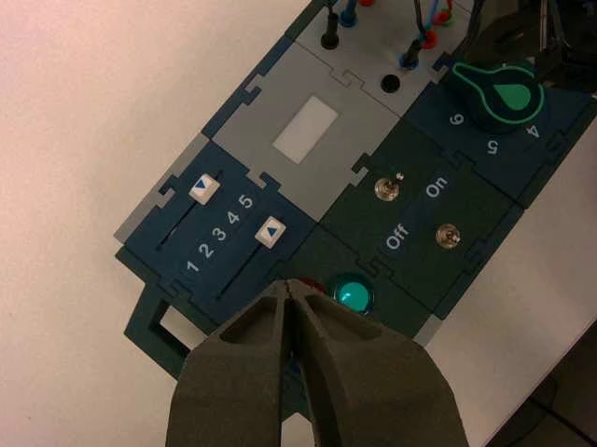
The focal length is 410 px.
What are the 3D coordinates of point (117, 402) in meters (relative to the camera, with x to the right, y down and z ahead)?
(-0.163, 0.162, 0.347)

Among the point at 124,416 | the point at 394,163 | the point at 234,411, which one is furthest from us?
the point at 124,416

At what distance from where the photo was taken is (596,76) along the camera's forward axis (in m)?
0.18

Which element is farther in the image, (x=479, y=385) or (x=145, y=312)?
(x=479, y=385)

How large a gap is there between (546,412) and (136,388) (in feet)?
1.50

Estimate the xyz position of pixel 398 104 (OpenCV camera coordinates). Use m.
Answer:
(0.073, -0.087, 0.303)

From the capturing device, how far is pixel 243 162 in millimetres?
292

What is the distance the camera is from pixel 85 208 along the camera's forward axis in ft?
1.20

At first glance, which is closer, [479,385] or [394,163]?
[394,163]

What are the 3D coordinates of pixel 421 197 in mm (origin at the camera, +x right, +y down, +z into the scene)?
(86, -18, 295)

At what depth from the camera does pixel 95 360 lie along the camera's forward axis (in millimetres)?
350

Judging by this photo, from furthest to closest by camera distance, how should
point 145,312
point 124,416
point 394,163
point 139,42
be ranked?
point 139,42 → point 124,416 → point 394,163 → point 145,312

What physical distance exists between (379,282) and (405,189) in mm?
69

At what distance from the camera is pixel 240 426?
0.225 ft

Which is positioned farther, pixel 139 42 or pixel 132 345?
pixel 139 42

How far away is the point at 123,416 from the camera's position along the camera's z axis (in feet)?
1.14

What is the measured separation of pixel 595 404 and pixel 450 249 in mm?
344

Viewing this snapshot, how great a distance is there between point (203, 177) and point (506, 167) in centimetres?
21.4

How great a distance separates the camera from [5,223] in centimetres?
36.1

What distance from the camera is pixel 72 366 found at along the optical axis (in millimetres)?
348

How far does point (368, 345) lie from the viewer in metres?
0.09

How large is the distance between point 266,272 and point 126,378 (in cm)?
18.4

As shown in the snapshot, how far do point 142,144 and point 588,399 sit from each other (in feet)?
1.84
